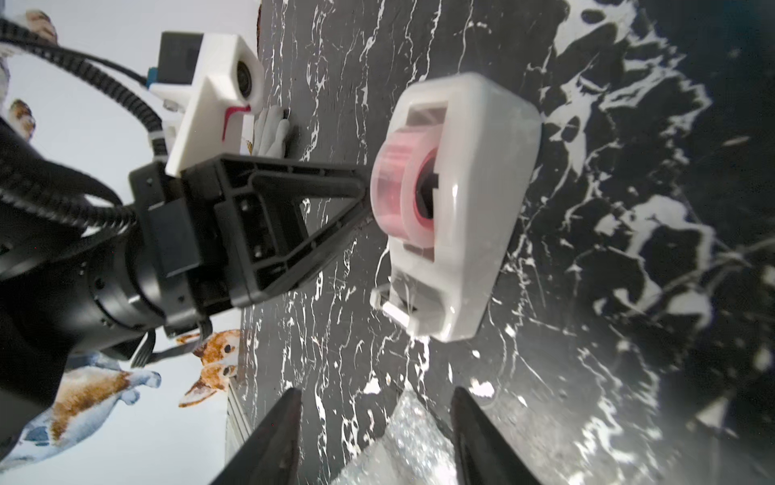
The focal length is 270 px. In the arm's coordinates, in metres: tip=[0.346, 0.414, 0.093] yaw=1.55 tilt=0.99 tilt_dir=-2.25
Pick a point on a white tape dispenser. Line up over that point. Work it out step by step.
White tape dispenser: at (458, 152)
Going straight down, the gripper lands at: (491, 355)
Error right in the picture ~ 0.015 m, ignoring height (the point only appears left of the landing spot because of the viewpoint)
Error up in the picture ~ 0.086 m
Picture right, in the arm's axes = (cos(yaw), sin(yaw)) = (cos(1.55), sin(1.55)) = (0.021, 1.000)
Picture up, in the arm's axes = (-sin(yaw), cos(yaw)) = (-1.000, 0.021)
Move = error right * picture right + error up * picture up = 0.015 * (0.021, 1.000) + 0.086 * (-1.000, 0.021) = (-0.086, 0.017) m
New position = tip + move = (0.346, 0.414) + (-0.086, 0.017) = (0.260, 0.431) m
Length of the move = sqrt((-0.086)**2 + 0.017**2) = 0.088 m
Lined up to begin with (within 0.02 m)? 0.088 >= 0.02, so no
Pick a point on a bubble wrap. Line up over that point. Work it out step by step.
Bubble wrap: at (413, 455)
Going straight down, the gripper lands at: (491, 355)
Error right in the picture ~ -0.056 m
Error up in the picture ~ -0.074 m
Picture right, in the arm's axes = (cos(yaw), sin(yaw)) = (cos(1.55), sin(1.55)) = (0.021, 1.000)
Picture up, in the arm's axes = (-sin(yaw), cos(yaw)) = (-1.000, 0.021)
Move = error right * picture right + error up * picture up = -0.056 * (0.021, 1.000) + (-0.074) * (-1.000, 0.021) = (0.073, -0.058) m
New position = tip + move = (0.346, 0.414) + (0.073, -0.058) = (0.419, 0.356) m
Length of the move = sqrt(0.073**2 + (-0.058)**2) = 0.093 m
Lined up to begin with (within 0.02 m)? 0.093 >= 0.02, so no
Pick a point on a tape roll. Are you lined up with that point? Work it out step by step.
Tape roll: at (410, 147)
Going straight down, the gripper lands at: (491, 355)
Error right in the picture ~ -0.001 m
Error up in the picture ~ 0.091 m
Picture right, in the arm's axes = (cos(yaw), sin(yaw)) = (cos(1.55), sin(1.55)) = (0.021, 1.000)
Picture up, in the arm's axes = (-sin(yaw), cos(yaw)) = (-1.000, 0.021)
Move = error right * picture right + error up * picture up = -0.001 * (0.021, 1.000) + 0.091 * (-1.000, 0.021) = (-0.091, 0.001) m
New position = tip + move = (0.346, 0.414) + (-0.091, 0.001) = (0.255, 0.415) m
Length of the move = sqrt((-0.091)**2 + 0.001**2) = 0.091 m
Lined up (within 0.02 m)? 0.091 >= 0.02, so no
